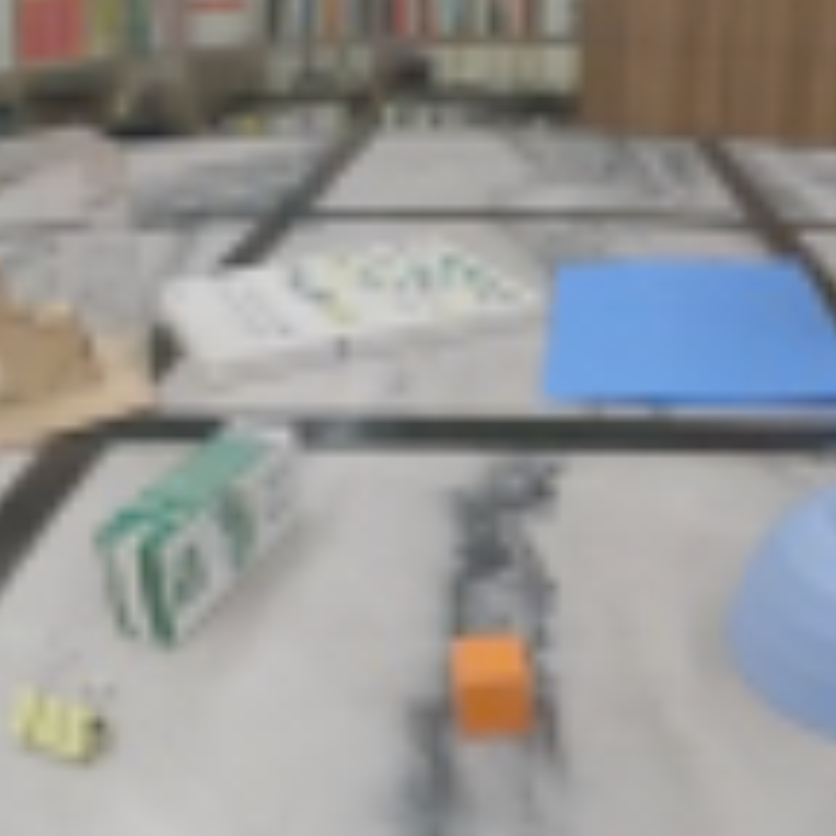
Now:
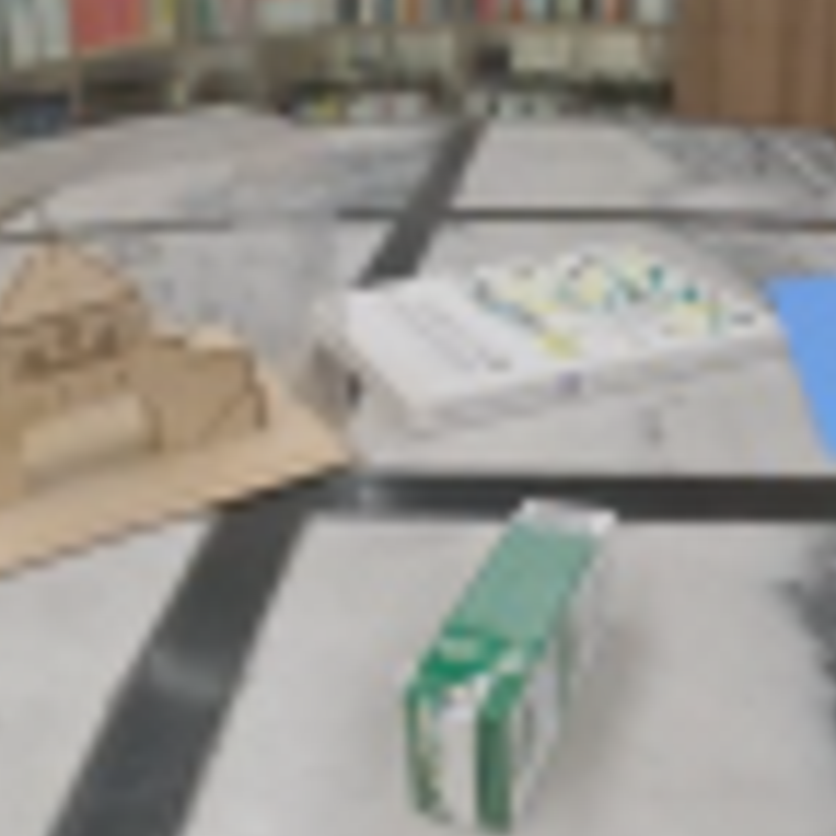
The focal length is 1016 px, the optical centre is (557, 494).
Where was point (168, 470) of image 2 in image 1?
[18, 412]
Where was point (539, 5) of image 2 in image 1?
[449, 23]
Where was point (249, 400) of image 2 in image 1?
[84, 360]
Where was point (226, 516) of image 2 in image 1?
[52, 445]
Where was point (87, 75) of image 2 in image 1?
[30, 87]
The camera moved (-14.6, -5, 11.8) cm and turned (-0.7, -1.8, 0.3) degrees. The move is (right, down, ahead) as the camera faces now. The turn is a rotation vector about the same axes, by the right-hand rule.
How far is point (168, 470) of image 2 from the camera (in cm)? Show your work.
Match in image 1: (18, 412)
Lens distortion: too large to triangulate
Depth by eye ≈ 52.9 cm
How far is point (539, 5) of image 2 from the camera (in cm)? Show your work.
Match in image 1: (449, 23)
Lens distortion: too large to triangulate
Depth by eye ≈ 204.7 cm
